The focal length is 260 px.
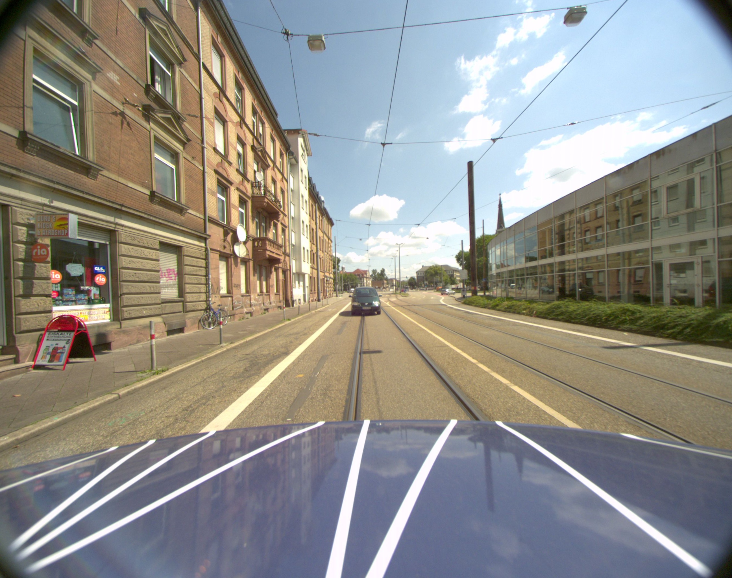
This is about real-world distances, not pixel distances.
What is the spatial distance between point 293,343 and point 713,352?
34.7 feet

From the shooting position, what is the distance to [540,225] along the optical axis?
1974 centimetres

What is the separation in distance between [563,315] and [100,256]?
15974 mm

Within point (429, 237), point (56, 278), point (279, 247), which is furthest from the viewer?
point (429, 237)

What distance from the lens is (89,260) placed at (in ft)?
24.7

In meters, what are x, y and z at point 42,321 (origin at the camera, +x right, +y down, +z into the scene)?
(-6.97, 0.63, 5.51)

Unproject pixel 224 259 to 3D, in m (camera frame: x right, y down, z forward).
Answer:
(-7.33, -1.65, 13.14)

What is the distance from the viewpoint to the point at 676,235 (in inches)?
417

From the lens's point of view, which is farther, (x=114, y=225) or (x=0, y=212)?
(x=114, y=225)

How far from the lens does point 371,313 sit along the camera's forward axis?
1475 cm

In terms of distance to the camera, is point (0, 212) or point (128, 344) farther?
point (128, 344)

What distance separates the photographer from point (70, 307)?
20.7ft

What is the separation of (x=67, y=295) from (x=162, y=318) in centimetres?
259

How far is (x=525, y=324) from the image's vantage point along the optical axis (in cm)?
1015

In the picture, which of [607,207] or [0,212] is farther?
[607,207]

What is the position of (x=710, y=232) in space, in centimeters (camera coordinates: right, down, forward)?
(1284, -224, 962)

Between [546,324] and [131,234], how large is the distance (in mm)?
14802

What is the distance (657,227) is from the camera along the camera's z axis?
1130cm

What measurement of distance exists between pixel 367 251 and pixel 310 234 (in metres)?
7.83

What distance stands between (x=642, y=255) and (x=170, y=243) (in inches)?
837

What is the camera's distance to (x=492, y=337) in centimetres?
792

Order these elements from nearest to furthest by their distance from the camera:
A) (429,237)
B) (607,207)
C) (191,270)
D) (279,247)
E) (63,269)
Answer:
(63,269)
(191,270)
(607,207)
(279,247)
(429,237)

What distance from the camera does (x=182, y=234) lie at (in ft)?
31.9
